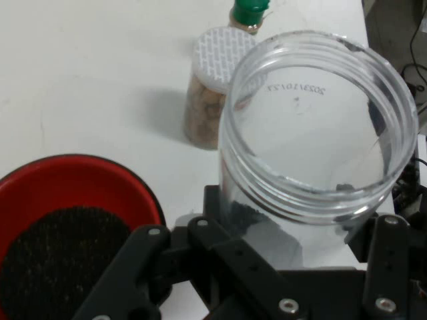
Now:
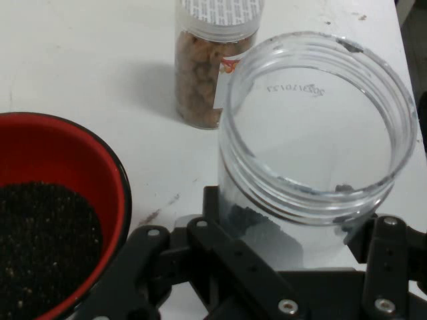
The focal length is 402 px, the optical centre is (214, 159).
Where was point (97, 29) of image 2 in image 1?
[107, 59]
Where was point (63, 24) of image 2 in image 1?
[77, 55]
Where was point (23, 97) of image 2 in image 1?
[52, 129]
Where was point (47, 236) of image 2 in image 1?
[98, 254]
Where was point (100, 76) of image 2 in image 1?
[116, 105]
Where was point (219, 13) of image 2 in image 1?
[229, 71]
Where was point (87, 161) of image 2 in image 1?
[124, 191]
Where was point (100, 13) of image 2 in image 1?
[108, 42]
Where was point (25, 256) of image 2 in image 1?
[84, 272]
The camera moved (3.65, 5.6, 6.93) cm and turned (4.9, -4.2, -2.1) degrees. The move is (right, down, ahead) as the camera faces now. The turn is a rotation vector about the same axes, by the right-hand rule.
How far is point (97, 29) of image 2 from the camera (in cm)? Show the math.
Match in image 1: (107, 59)
Lens distortion: small
Corrected for the turn = (107, 59) rotated by (-4.9, 4.2, 2.1) degrees = (143, 93)
Disparity in y = 93 - 29 = 64 px
Pixels from centre = 93 - 159 = -66 px
Depth = (focal length * move down - pixels from centre * move ahead) / disparity = (402 * 5.6 - (-66) * 6.93) / 64 = (2251.2 - (-457.38)) / 64 = 2708.58 / 64 = 42.3 cm
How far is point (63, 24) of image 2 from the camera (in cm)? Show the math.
Match in image 1: (77, 55)
Lens distortion: small
Corrected for the turn = (77, 55) rotated by (-4.9, 4.2, 2.1) degrees = (114, 89)
Disparity in y = 89 - 24 = 65 px
Pixels from centre = 89 - 159 = -70 px
Depth = (focal length * move down - pixels from centre * move ahead) / disparity = (402 * 5.6 - (-70) * 6.93) / 65 = (2251.2 - (-485.1)) / 65 = 2736.3 / 65 = 42.1 cm
